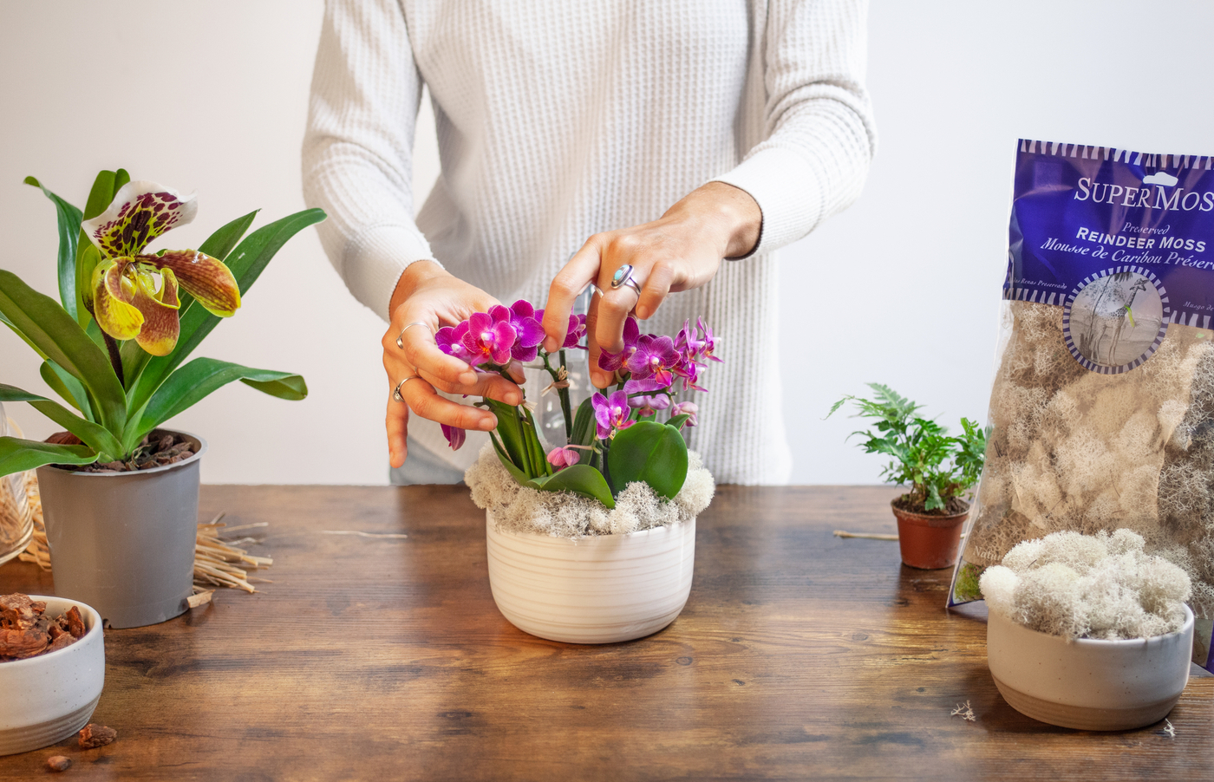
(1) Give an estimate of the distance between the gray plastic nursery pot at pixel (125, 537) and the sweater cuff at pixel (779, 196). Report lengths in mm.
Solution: I get 579 mm.
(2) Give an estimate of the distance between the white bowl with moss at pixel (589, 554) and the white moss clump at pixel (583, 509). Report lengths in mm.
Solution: I get 30 mm.
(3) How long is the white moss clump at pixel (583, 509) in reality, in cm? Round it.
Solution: Best guess, 16 cm.
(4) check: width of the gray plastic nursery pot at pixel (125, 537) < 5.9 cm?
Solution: no
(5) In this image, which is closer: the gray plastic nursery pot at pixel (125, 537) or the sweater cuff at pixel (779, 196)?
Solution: The nearer one is the gray plastic nursery pot.
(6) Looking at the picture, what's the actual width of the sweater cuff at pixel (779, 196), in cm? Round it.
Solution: Roughly 8 cm.
